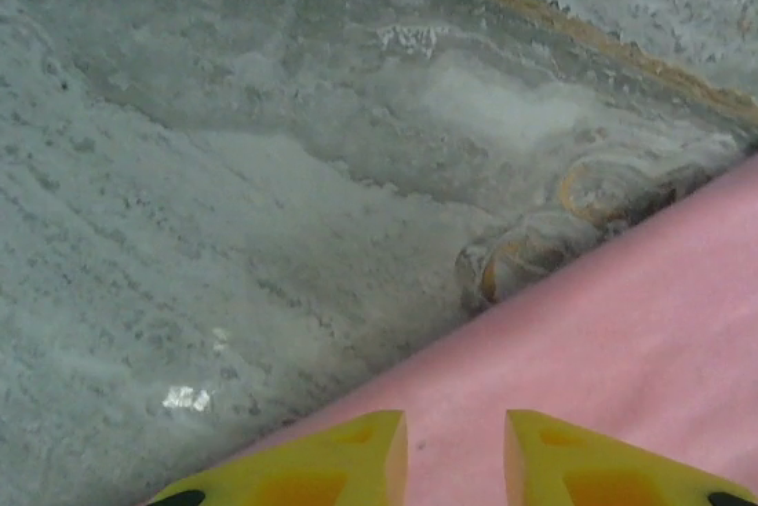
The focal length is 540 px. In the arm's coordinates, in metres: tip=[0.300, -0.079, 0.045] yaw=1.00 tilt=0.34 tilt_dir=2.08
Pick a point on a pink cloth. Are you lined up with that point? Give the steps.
Pink cloth: at (711, 339)
Spot straight below the gripper: (433, 373)
Gap right in the picture ≈ 0.069 m
Gap up in the picture ≈ 0.004 m
Picture right, in the arm's axes = (cos(yaw), sin(yaw)) = (cos(1.00), sin(1.00)) = (0.540, 0.841)
Picture up, in the arm's axes = (-sin(yaw), cos(yaw)) = (-0.841, 0.540)
Move = gap right * picture right + gap up * picture up = 0.069 * (0.540, 0.841) + 0.004 * (-0.841, 0.540) = (0.034, 0.060) m
Target = tip + move = (0.300, -0.079) + (0.034, 0.060) = (0.334, -0.019) m
Length of the move = sqrt(0.034^2 + 0.060^2) = 0.069 m
Lined up (within 0.02 m)? 0.069 >= 0.02, so no
